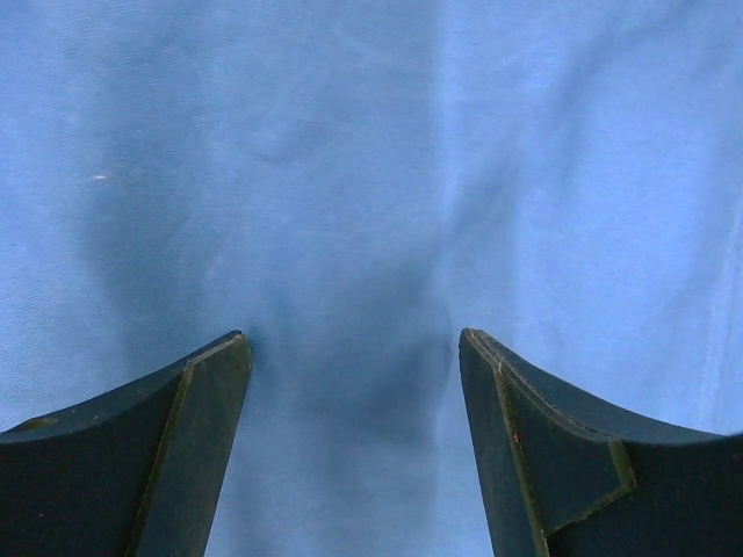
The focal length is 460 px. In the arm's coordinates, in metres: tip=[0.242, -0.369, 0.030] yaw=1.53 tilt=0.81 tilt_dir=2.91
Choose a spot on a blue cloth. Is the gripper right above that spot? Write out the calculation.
Blue cloth: at (350, 182)
Where the gripper would land: (351, 338)
Error right in the image ≈ 0.000 m
Error up in the image ≈ 0.052 m
Image right, in the arm's axes = (cos(yaw), sin(yaw)) = (cos(1.53), sin(1.53)) = (0.041, 0.999)
Image up, in the arm's axes = (-sin(yaw), cos(yaw)) = (-0.999, 0.041)
Move = error right × image right + error up × image up = 0.000 × (0.041, 0.999) + 0.052 × (-0.999, 0.041) = (-0.052, 0.002) m
Goal = tip + move = (0.242, -0.369) + (-0.052, 0.002) = (0.190, -0.367) m
Distance to move = √((-0.052)² + 0.002²) = 0.052 m
Lined up (within 0.02 m)? 0.052 ≥ 0.02, so no
